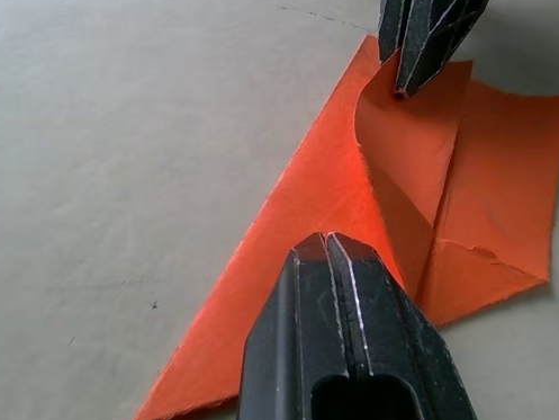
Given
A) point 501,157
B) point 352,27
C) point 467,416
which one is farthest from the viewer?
point 352,27

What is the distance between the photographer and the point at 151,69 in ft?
0.442

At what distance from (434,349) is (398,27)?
4.05 inches

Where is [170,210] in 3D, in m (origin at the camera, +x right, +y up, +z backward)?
(-0.026, 0.000, -0.106)

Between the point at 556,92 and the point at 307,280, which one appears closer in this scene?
the point at 307,280

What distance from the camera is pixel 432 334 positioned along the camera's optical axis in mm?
66

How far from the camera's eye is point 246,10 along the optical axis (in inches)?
6.26

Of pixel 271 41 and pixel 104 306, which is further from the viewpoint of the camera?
pixel 271 41

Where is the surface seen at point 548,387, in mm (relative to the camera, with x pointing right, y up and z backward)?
(57, -38, -90)

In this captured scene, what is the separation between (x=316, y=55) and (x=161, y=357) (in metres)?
0.107

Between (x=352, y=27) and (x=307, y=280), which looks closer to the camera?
(x=307, y=280)

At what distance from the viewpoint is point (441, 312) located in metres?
0.097

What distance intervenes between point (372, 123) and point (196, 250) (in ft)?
0.210

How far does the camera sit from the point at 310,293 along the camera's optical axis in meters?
0.069

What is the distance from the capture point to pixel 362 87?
138mm

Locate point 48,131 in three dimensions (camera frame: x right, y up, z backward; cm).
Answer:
(-6.0, 2.1, -11.7)

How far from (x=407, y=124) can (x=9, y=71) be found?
4.60 inches

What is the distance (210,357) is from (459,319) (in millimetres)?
55

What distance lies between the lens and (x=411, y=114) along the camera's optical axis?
13.3 cm

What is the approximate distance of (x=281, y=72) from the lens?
0.141m

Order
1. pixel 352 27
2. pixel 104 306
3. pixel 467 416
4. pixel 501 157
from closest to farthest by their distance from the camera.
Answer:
pixel 467 416, pixel 104 306, pixel 501 157, pixel 352 27

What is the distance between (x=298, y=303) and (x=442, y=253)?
0.052 meters

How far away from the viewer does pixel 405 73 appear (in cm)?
13.1
